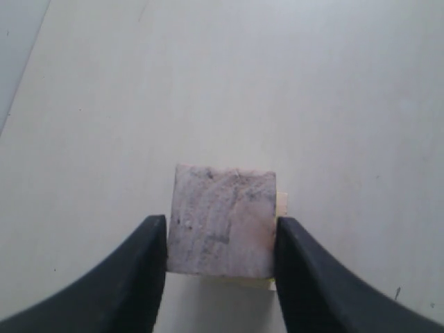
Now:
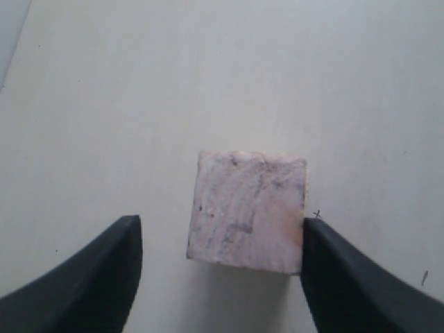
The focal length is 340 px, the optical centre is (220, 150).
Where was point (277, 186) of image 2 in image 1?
[251, 197]
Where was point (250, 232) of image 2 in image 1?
[227, 242]
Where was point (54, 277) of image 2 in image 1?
on the gripper
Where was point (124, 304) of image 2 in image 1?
on the gripper
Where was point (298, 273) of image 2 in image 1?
on the gripper
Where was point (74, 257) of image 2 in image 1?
on the gripper
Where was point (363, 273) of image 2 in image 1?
on the gripper
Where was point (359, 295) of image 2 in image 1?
on the gripper
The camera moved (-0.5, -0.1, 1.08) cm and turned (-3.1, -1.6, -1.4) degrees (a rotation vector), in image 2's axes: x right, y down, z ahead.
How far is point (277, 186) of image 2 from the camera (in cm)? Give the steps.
Same point in image 1: (251, 197)
Lens distortion: small
Corrected for the turn = (251, 197) rotated by (3.1, 1.6, 1.4) degrees = (259, 179)
Parallax in x = 259 − 277 = -18 px
Pixels from centre = 259 − 220 = 39 px
Depth = (focal length × move right − pixels from centre × move ahead) / parallax = (340 × (-0.5) − 39 × 1.08) / (-18) = (-170 − 42.12) / (-18) = -212.12 / (-18) = 11.8 cm
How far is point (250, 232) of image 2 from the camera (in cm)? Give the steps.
Same point in image 1: (227, 242)
Lens distortion: small
Corrected for the turn = (227, 242) rotated by (3.1, 1.6, 1.4) degrees = (234, 223)
Parallax in x = 234 − 250 = -16 px
Pixels from centre = 234 − 220 = 14 px
Depth = (focal length × move right − pixels from centre × move ahead) / parallax = (340 × (-0.5) − 14 × 1.08) / (-16) = (-170 − 15.12) / (-16) = -185.12 / (-16) = 11.6 cm
